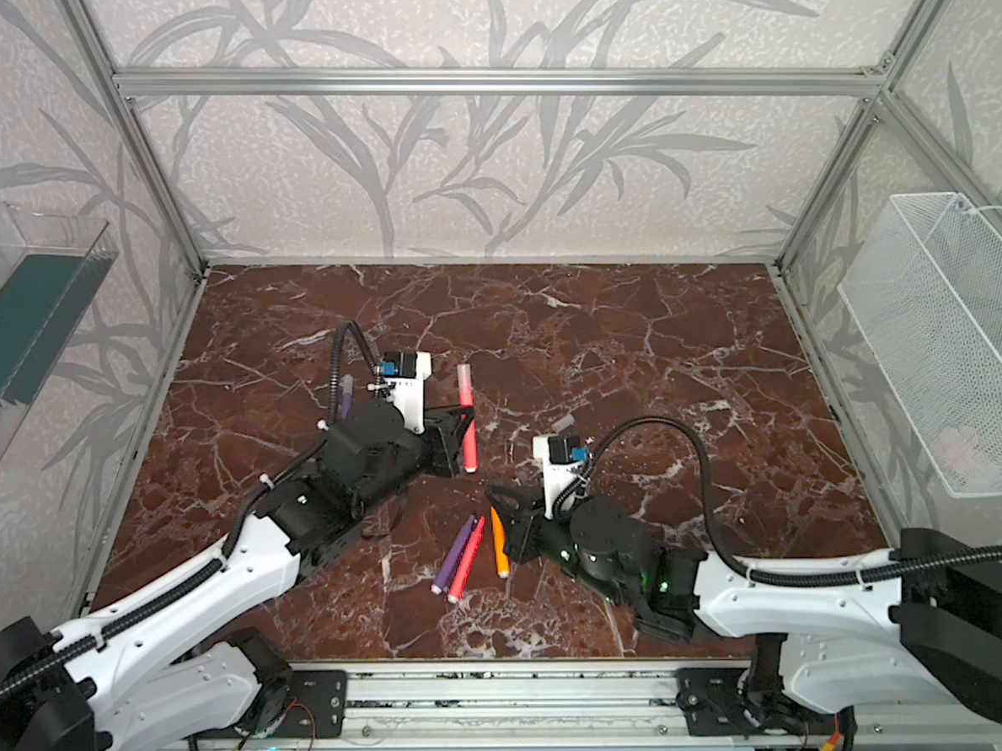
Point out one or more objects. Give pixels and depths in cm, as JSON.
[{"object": "aluminium front rail", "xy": [388, 705], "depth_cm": 76.5}]
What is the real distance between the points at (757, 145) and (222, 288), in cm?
101.9
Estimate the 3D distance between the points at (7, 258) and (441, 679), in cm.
75.6
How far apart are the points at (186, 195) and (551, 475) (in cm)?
85.6
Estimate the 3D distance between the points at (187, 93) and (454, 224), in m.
0.513
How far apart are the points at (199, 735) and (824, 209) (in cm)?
126.0
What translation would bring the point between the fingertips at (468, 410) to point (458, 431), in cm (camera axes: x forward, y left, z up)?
-2.8, 1.2, -2.1
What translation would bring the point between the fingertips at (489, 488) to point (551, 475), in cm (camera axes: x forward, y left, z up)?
-7.8, -6.8, 3.6
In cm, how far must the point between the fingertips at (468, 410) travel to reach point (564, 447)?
13.8
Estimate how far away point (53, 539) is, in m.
0.867
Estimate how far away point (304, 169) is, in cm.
111.1
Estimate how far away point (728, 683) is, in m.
0.761
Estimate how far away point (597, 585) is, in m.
0.650
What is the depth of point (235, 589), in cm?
50.4
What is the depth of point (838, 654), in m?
0.581
